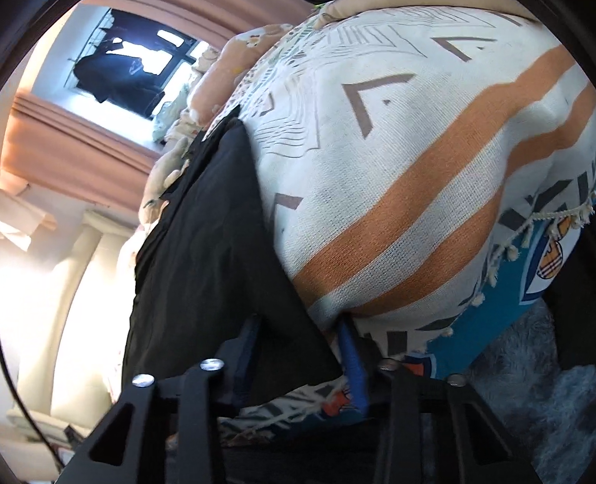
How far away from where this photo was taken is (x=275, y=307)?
99 millimetres

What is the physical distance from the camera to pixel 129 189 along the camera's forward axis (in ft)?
4.92

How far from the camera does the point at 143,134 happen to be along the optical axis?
1559 millimetres

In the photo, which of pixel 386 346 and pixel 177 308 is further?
pixel 177 308

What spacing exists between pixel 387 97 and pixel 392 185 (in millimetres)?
47

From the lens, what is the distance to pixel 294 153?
0.425ft

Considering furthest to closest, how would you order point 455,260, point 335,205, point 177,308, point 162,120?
point 162,120 > point 177,308 > point 335,205 > point 455,260

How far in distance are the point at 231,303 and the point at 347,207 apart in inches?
2.93

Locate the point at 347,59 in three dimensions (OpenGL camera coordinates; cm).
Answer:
(3.1, 11.8, -11.6)

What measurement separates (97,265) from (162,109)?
1.40 meters

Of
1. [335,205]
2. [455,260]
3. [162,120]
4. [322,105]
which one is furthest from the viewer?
[162,120]

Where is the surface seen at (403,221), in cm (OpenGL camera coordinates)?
(3.7, 0.7, -7.7)

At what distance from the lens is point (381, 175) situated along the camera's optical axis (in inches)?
3.24

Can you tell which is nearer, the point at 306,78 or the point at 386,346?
the point at 386,346

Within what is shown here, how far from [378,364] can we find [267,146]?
164 millimetres

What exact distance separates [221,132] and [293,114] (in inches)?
9.18

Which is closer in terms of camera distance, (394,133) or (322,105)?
(394,133)

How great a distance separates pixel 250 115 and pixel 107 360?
106.0 cm

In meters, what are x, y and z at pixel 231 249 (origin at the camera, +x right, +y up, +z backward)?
(-0.036, -0.004, -0.124)

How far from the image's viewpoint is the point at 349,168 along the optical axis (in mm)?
92

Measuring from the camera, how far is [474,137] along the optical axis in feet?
0.21

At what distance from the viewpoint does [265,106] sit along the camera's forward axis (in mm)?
247

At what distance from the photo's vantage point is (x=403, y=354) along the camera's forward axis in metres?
0.10
